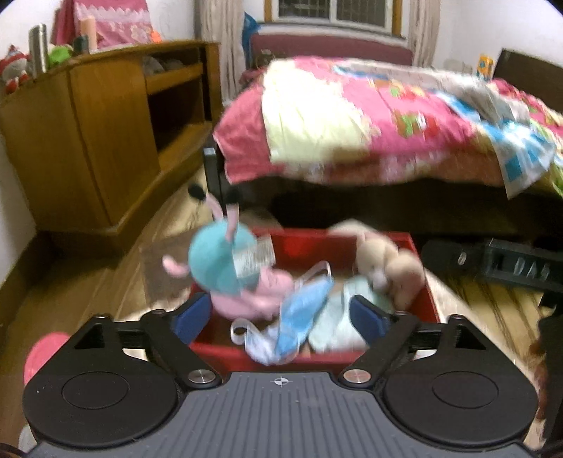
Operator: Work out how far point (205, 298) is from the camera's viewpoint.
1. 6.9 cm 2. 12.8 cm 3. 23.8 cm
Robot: 2
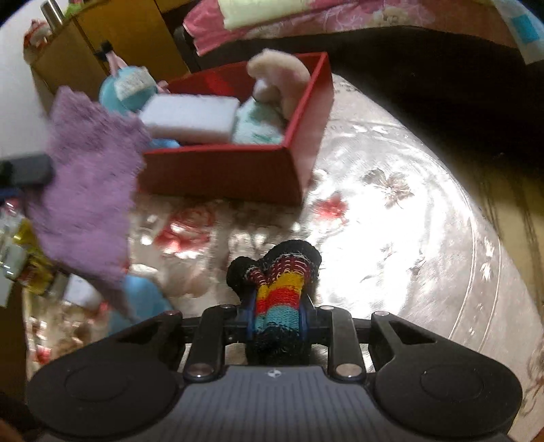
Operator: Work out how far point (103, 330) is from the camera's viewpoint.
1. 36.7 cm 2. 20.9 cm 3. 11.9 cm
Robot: 2
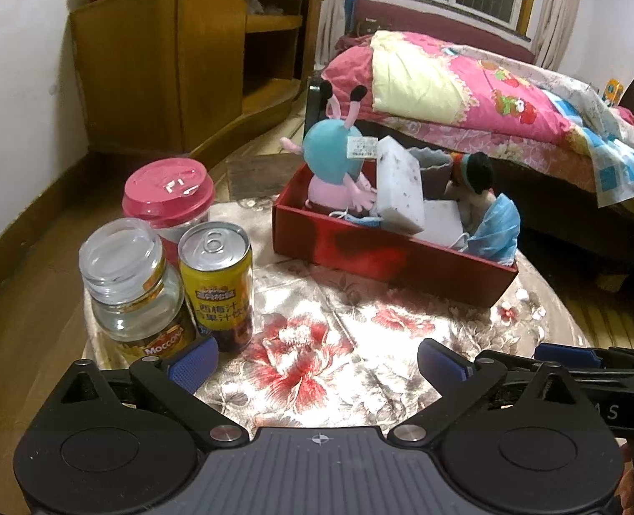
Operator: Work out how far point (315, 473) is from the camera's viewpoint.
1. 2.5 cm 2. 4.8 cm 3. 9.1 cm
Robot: 2
